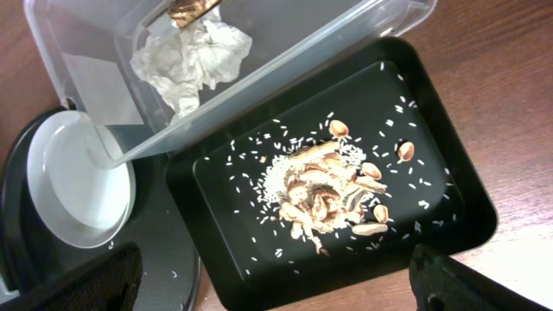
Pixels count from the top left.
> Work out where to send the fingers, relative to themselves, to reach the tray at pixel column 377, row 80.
Right: 0.099 m; up: 0.024 m; forward: 0.205 m
